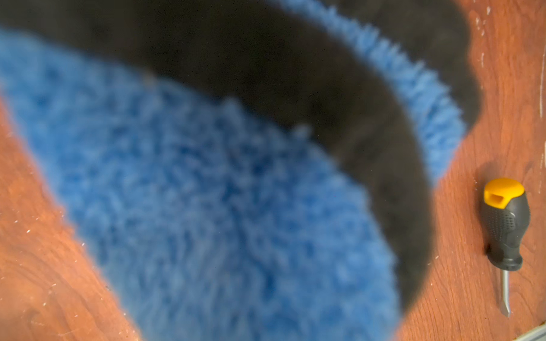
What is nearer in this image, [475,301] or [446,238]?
[446,238]

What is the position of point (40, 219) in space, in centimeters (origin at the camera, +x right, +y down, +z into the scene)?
(-15.5, 3.0, 12.4)

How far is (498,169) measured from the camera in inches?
7.74

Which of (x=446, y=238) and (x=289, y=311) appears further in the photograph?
(x=446, y=238)

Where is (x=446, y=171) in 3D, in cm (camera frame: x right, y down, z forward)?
(14.6, 0.1, 18.2)

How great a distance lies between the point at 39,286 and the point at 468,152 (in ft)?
1.14

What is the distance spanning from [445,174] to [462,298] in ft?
0.46

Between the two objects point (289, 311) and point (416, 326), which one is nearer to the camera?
point (289, 311)

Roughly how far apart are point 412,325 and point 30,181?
1.136 ft

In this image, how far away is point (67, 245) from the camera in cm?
13.2

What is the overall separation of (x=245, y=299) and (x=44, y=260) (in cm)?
16.3

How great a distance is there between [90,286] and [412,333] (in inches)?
11.96

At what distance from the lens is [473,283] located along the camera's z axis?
0.749ft

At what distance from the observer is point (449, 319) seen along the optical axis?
234mm

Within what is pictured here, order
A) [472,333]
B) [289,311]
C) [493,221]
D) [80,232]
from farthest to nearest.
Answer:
1. [472,333]
2. [493,221]
3. [80,232]
4. [289,311]

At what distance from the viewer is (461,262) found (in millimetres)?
217

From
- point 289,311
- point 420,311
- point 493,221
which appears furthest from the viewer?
point 420,311

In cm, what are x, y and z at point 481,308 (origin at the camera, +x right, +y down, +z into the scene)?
(22.5, 14.0, 24.0)

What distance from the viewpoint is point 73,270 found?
0.448 feet

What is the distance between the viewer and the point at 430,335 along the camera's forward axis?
0.23 m

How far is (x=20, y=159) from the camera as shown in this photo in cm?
11.4

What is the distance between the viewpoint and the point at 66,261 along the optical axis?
0.13 metres

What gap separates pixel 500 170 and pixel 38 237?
371 millimetres
